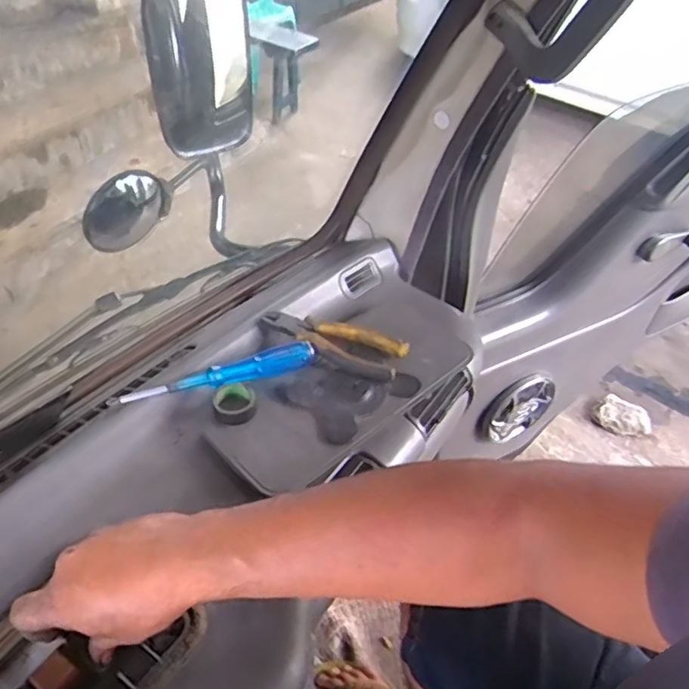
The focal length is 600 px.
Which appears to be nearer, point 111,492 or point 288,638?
point 288,638

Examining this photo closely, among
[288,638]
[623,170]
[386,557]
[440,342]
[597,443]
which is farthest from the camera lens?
[597,443]

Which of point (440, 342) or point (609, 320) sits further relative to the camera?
point (609, 320)

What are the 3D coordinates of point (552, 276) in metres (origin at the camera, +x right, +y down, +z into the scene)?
(0.347, -0.113, 1.009)

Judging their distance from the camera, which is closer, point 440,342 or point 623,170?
point 440,342

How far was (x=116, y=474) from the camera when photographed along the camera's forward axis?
546mm

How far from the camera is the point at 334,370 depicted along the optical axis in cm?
61.8

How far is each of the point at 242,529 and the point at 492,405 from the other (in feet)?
2.62

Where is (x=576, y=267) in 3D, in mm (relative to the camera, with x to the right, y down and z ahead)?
(385, -127, 1003)

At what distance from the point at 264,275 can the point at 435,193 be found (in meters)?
0.25

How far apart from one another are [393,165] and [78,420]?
17.66 inches

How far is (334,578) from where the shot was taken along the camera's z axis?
39.6 centimetres

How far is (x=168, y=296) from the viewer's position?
700 mm

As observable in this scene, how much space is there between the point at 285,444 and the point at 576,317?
0.75 meters

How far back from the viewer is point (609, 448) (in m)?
2.14

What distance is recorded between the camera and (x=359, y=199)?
2.577 ft

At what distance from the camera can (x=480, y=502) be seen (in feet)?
1.23

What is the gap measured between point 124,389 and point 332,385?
213mm

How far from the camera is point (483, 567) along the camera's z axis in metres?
0.37

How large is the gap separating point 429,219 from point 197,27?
2.163ft

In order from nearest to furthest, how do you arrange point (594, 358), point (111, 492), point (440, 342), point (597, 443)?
point (111, 492) < point (440, 342) < point (594, 358) < point (597, 443)

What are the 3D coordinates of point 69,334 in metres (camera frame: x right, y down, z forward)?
(-0.290, -0.011, 0.637)

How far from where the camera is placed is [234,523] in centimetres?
42.5
